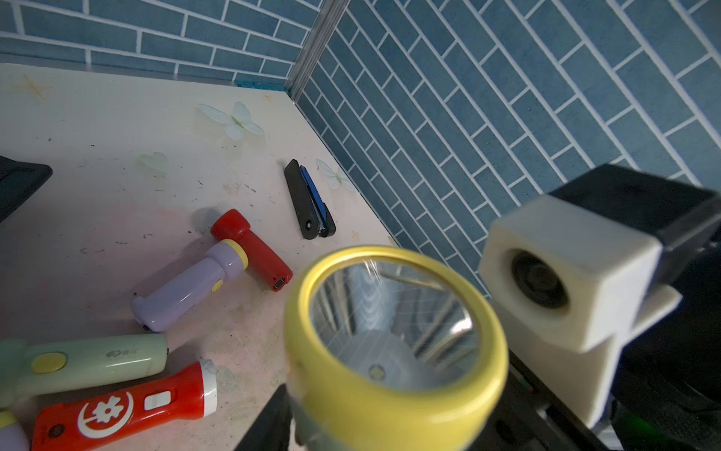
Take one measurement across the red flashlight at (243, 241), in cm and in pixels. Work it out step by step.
Physical span ≈ 11.9 cm
Edge pixels: (220, 218), (285, 283)
Span in pixels = √((285 − 220)² + (283 − 218)²) = 92 px
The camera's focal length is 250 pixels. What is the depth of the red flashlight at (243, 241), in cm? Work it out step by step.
Depth = focal length × physical span ÷ span in pixels = 250 × 11.9 ÷ 92 = 32.3 cm
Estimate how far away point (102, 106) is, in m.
0.339
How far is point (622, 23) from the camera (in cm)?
37.1
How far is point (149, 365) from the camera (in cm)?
22.6
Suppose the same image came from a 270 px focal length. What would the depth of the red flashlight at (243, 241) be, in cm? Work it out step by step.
Depth = focal length × physical span ÷ span in pixels = 270 × 11.9 ÷ 92 = 34.9 cm
